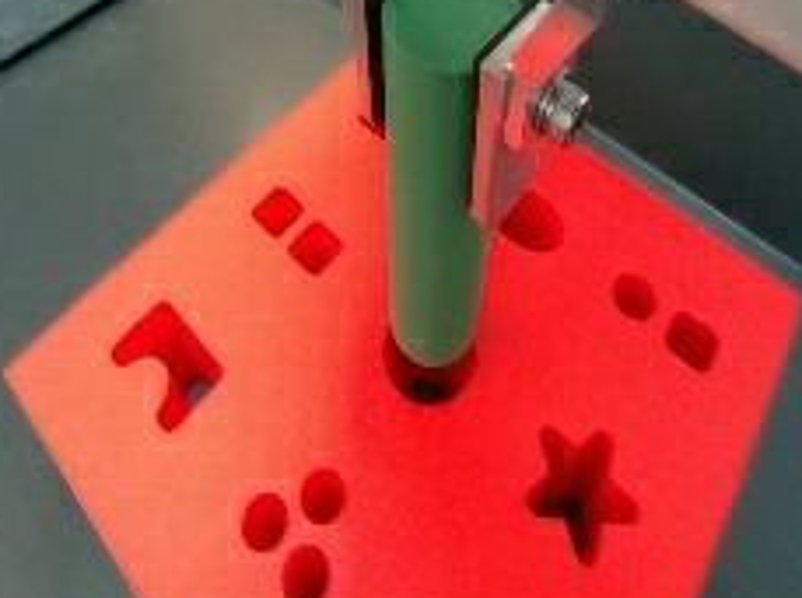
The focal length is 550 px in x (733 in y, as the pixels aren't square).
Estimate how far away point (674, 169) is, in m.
0.32
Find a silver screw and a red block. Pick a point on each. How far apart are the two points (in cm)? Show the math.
Silver screw: pixel (562, 110), depth ≈ 10.7 cm
Red block: pixel (222, 410), depth ≈ 19.9 cm
Offset in the image plane ≈ 11.8 cm
Depth offset = 19.9 − 10.7 = 9.2 cm
Total distance = √(offset in the image plane² + depth offset²) = √(11.8² + 9.2²) = 15.0 cm
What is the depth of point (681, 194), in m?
0.32
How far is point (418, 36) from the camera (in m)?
0.12
